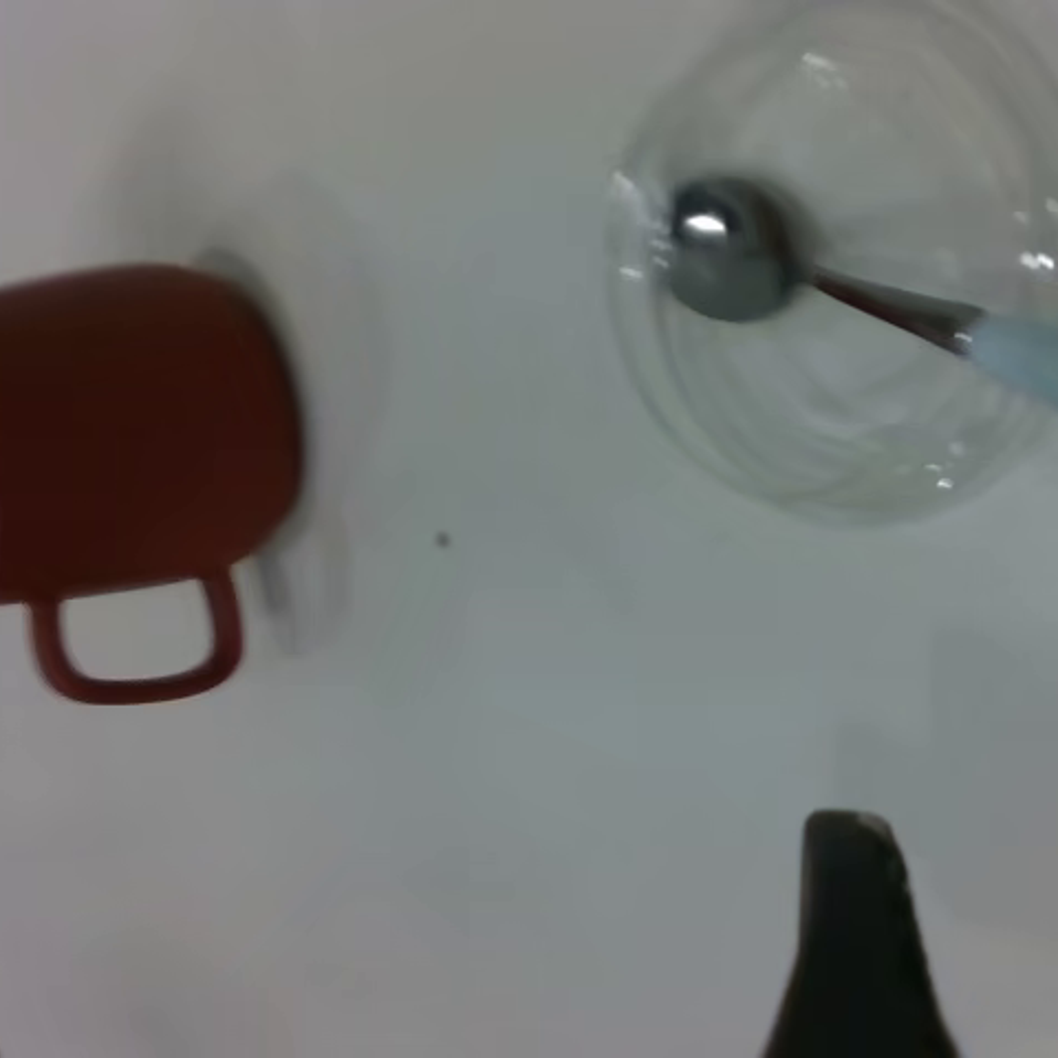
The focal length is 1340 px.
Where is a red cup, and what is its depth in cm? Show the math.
Location: (120, 446)
Edge pixels: (116, 270), (116, 704)
Size in the image = 704 − 270 = 434 px
Physical size ≈ 12.2 cm
Depth = focal length × physical size / size in the image = 1340 × 12.2 / 434 = 37.7 cm
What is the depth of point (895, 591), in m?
0.24
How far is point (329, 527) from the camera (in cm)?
38.8
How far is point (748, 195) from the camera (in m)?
0.24
